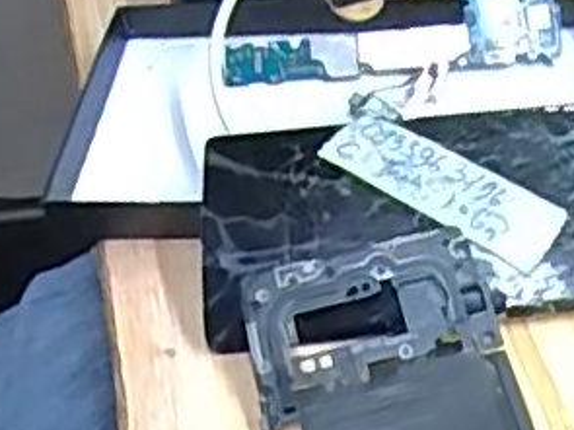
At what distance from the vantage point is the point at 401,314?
0.304 metres

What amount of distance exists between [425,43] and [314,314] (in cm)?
11.8

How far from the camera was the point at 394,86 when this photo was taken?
1.225ft

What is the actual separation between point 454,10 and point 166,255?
0.434 feet

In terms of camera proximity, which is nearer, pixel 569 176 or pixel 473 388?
pixel 473 388

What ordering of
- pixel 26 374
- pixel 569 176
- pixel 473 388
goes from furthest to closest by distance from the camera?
pixel 26 374 → pixel 569 176 → pixel 473 388

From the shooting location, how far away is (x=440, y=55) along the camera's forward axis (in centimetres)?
37.5

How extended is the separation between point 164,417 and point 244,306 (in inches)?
1.42

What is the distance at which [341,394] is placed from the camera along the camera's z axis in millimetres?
295

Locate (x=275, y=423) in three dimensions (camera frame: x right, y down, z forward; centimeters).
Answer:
(-0.3, 5.5, 29.5)

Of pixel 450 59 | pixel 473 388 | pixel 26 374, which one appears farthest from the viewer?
pixel 26 374

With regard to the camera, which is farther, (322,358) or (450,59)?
(450,59)

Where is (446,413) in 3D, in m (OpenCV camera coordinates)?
(0.042, 0.052, 0.286)

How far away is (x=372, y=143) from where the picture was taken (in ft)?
1.103

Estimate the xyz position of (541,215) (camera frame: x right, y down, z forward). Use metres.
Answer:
(0.074, 0.000, 0.311)

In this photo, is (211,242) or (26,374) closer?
(211,242)

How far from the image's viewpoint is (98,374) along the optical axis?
0.436m

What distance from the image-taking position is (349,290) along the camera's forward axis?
12.17 inches

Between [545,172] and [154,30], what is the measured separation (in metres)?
0.169

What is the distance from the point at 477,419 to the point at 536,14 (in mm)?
160

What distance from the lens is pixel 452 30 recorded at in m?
0.378

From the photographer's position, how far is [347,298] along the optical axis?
0.309 meters
